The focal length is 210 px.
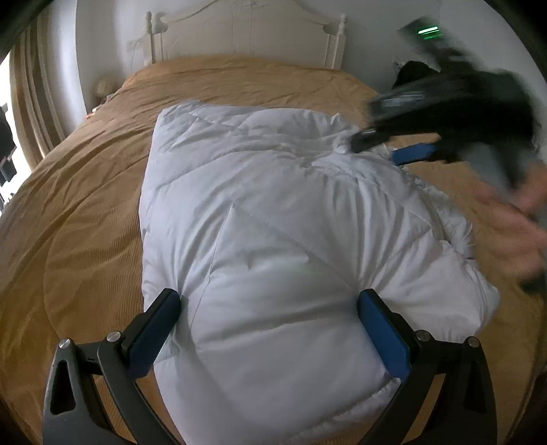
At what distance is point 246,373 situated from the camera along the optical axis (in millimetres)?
74

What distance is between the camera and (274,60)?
1080mm

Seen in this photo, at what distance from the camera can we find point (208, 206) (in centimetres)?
11.8

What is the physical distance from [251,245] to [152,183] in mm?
108

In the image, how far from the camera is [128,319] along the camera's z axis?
0.136 metres

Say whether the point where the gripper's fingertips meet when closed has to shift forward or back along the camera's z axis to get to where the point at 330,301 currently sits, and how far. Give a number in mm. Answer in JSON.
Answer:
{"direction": "back", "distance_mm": 35}

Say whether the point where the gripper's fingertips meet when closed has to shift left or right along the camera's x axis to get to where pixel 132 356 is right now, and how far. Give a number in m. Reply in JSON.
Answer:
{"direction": "left", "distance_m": 0.049}

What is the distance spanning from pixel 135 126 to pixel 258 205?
1.433 feet

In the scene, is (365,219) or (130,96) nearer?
(365,219)

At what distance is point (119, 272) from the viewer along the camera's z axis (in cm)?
16.0

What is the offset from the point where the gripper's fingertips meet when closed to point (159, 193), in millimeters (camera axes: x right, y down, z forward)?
(-82, -62, 11)

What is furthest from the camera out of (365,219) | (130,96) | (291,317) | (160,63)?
(160,63)

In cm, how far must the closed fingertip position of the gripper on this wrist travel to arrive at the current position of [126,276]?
13.5

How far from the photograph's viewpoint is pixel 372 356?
0.076m

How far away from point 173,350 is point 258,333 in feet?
0.154

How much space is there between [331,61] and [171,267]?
169.7 centimetres

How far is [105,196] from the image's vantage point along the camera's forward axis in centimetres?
21.6

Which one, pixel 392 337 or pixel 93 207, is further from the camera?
pixel 93 207

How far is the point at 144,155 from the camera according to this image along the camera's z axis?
280mm

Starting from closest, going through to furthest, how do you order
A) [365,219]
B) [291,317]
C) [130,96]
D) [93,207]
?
1. [291,317]
2. [365,219]
3. [93,207]
4. [130,96]

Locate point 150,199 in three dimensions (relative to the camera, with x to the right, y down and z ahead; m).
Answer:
(-0.093, -0.024, 0.145)

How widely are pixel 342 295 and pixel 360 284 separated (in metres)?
0.016

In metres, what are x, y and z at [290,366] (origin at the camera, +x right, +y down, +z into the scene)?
(0.009, 0.058, 0.076)

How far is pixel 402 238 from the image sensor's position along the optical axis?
0.120m

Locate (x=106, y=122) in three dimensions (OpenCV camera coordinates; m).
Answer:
(-0.449, -0.294, 0.390)

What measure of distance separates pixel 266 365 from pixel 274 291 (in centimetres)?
3.4

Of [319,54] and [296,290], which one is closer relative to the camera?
[296,290]
